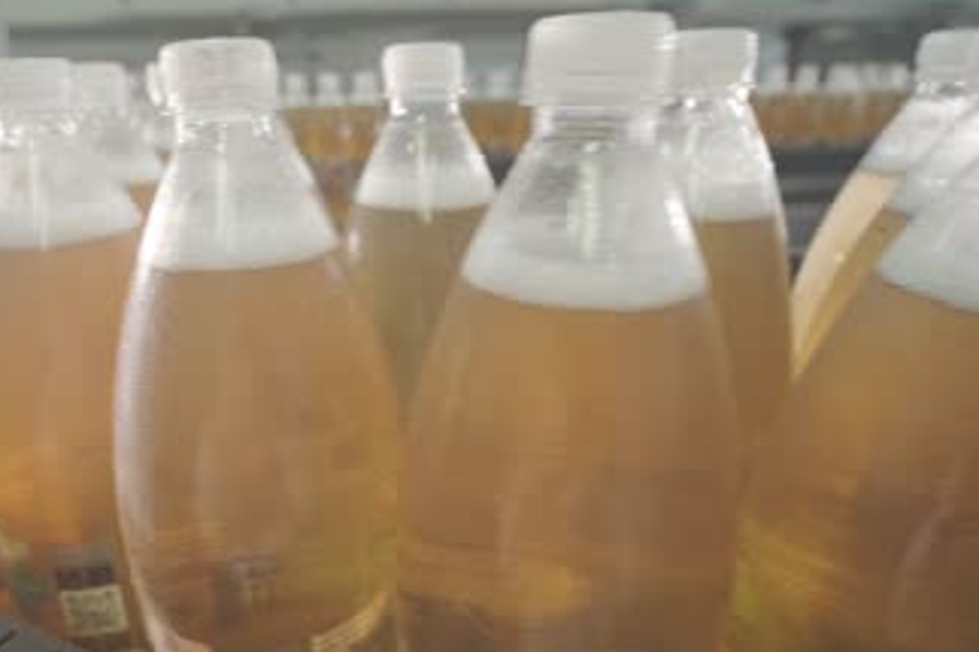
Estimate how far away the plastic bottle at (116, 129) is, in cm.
47.2
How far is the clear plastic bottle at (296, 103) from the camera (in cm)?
150.8
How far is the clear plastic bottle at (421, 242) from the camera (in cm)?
42.8
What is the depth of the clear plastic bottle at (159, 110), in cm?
62.6
